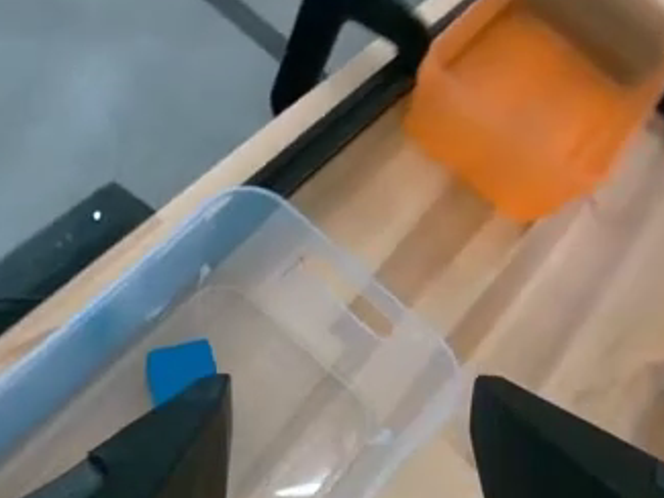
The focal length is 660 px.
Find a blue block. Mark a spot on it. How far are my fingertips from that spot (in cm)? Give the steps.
Where the fingertips would meet: at (363, 409), depth: about 11.0 cm
Blue block: at (178, 366), depth: about 30.1 cm
Forward = object depth - fingertip depth = 30.1 - 11.0 = 19.1 cm
Right of the fingertips: about -6.6 cm
Down from the fingertips: about 1.4 cm
Distance = sqrt(forward^2 + right^2 + down^2) = sqrt(19.1^2 + (-6.6)^2 + 1.4^2) = 20.3 cm
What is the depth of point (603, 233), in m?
0.442
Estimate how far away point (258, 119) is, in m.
1.502
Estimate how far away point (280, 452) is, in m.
0.332
